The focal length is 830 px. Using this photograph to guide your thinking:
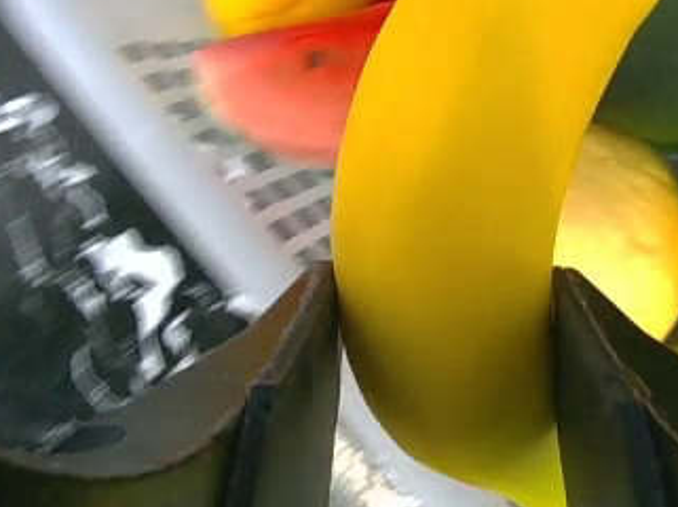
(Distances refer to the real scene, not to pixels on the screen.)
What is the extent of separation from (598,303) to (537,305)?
0.035ft

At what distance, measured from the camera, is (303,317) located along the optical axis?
11.8 centimetres

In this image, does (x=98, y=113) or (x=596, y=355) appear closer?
(x=596, y=355)

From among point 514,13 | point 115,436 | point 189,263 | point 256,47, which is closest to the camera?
point 115,436

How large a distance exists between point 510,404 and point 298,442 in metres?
0.04

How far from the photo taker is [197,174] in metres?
0.21

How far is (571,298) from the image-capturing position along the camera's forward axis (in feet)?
0.40

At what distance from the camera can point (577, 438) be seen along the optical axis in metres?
0.11

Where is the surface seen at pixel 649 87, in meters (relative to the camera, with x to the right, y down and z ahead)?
(0.076, -0.041, 0.194)

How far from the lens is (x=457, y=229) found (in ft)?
0.38

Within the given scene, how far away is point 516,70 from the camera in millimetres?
113

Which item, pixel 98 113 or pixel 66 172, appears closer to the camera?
pixel 98 113

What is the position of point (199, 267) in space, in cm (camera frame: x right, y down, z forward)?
(-5.3, 0.5, 33.2)

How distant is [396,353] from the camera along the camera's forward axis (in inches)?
5.04

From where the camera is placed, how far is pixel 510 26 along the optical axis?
113mm

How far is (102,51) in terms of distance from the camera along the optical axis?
0.22 metres

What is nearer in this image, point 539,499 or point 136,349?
point 539,499

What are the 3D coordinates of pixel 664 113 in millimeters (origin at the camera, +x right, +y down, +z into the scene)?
(81, -35, 195)

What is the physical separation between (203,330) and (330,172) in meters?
0.11

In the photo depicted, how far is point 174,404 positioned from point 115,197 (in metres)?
0.26

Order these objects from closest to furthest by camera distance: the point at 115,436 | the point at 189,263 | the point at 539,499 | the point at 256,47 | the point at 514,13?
the point at 115,436, the point at 514,13, the point at 539,499, the point at 256,47, the point at 189,263

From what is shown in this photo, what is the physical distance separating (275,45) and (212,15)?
4.5 centimetres

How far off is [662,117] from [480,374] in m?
0.11
